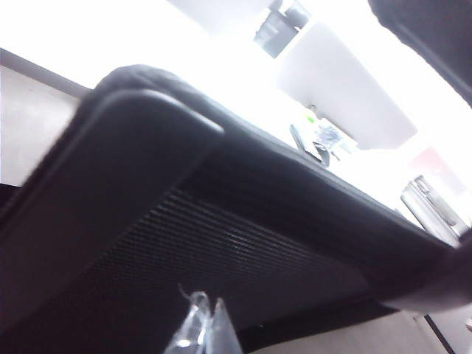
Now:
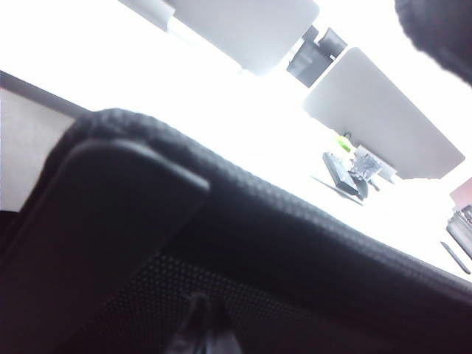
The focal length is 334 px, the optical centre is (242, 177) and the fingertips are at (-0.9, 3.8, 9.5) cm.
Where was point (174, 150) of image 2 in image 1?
[193, 100]
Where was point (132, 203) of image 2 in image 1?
[154, 143]
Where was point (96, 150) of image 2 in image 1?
[128, 98]
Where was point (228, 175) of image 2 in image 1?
[237, 123]
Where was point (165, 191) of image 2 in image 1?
[183, 133]
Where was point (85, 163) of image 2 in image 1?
[118, 107]
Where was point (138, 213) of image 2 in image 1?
[158, 152]
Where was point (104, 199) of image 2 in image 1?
[131, 139]
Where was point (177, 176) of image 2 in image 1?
[196, 121]
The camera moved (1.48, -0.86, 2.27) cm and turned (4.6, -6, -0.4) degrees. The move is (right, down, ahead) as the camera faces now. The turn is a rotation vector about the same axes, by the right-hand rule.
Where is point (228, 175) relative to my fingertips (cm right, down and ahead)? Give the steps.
Match in image 1: (237, 123)
Lens distortion: small
With the camera's turn undone = (237, 123) rotated by (-4.6, 6, 0.4) degrees = (272, 150)
Shift in x = 272 − 228 = 44 px
Pixels from centre = 272 − 242 = 30 px
Depth = (focal length × move right − pixels from centre × move ahead) / shift = (334 × 1.48 − 30 × 2.27) / 44 = (494.32 − 68.1) / 44 = 426.22 / 44 = 9.7 cm
Right of the camera = (x − centre x) × depth / focal length = (228 − 242) × 9.7 / 334 = -0.4 cm
Down from the camera = (y − centre y) × depth / focal length = (175 − 177) × 9.7 / 334 = -0.1 cm
From the fingertips = (right, down, depth) − fingertips = (-0.4, -0.1, 9.7) − (-0.9, 3.8, 9.5) = (0.5, -3.9, 0.2) cm
Between the fingers? no
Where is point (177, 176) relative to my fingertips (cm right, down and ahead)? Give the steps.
Match in image 1: (196, 121)
Lens distortion: small
With the camera's turn undone = (196, 121) rotated by (-4.6, 6, 0.4) degrees = (232, 148)
Shift in x = 232 − 177 = 55 px
Pixels from centre = 232 − 242 = -10 px
Depth = (focal length × move right − pixels from centre × move ahead) / shift = (334 × 1.48 − (-10) × 2.27) / 55 = (494.32 − (-22.7)) / 55 = 517.02 / 55 = 9.4 cm
Right of the camera = (x − centre x) × depth / focal length = (177 − 242) × 9.4 / 334 = -1.8 cm
Down from the camera = (y − centre y) × depth / focal length = (176 − 177) × 9.4 / 334 = 0.0 cm
From the fingertips = (right, down, depth) − fingertips = (-1.8, 0.0, 9.4) − (-0.9, 3.8, 9.5) = (-0.9, -3.8, -0.1) cm
Between the fingers? no
